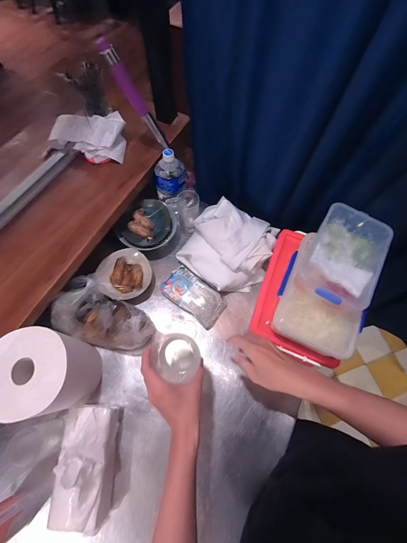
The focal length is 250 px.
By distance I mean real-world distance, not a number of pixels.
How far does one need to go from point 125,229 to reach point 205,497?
26.51 inches

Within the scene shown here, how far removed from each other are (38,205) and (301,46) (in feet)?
2.284

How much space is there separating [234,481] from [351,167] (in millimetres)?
811

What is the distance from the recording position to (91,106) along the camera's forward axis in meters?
0.709

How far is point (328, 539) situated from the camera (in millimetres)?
270

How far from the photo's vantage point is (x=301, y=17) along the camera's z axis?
0.476 meters

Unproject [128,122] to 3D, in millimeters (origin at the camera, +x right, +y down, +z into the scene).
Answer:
(-235, -471, 782)

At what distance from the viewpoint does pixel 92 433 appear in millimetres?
532

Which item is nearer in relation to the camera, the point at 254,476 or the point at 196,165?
the point at 254,476

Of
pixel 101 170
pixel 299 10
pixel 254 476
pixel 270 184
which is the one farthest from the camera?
pixel 270 184

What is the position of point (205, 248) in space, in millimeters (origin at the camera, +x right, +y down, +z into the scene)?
(6, -63, 692)

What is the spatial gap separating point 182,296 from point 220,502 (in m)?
0.460

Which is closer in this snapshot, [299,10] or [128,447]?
[299,10]

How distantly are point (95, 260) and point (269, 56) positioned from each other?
0.654 metres

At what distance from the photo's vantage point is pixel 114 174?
0.679m

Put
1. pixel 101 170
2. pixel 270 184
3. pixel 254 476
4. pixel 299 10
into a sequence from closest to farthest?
1. pixel 299 10
2. pixel 254 476
3. pixel 101 170
4. pixel 270 184

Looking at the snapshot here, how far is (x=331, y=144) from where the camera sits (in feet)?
2.081

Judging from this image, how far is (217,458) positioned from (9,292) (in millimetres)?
596

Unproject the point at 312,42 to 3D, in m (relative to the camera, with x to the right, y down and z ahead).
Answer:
(0.222, -0.465, 0.496)

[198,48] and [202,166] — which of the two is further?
[202,166]

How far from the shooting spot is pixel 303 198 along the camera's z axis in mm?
801

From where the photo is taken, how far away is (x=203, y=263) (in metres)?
0.682

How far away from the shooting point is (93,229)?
2.020 feet
